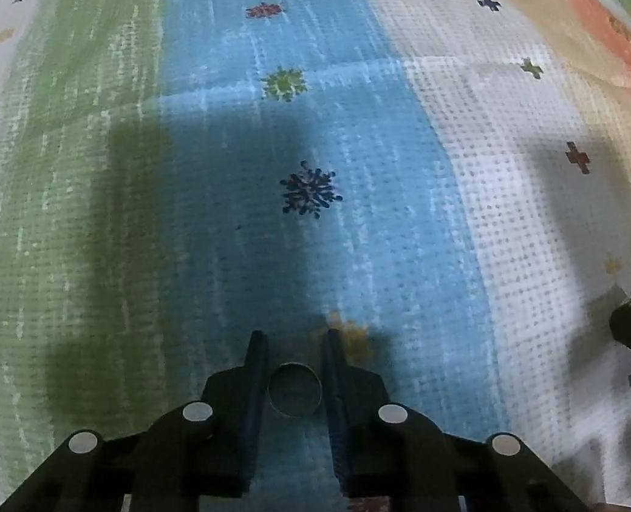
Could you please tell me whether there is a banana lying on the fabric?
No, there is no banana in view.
What's the camera depth reading for the striped bedspread at [142, 168], in millimetres?
approximately 139 millimetres
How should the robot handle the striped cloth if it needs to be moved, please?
Pinch a loose fold of the cloth gently and lift it slowly so that it doesn't snag or tear.
What depth does the camera see the surface at [59, 309] at, in millimetres?
approximately 116 millimetres
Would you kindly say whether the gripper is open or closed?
The gripper is partly open, with a gap between its two black fingers.
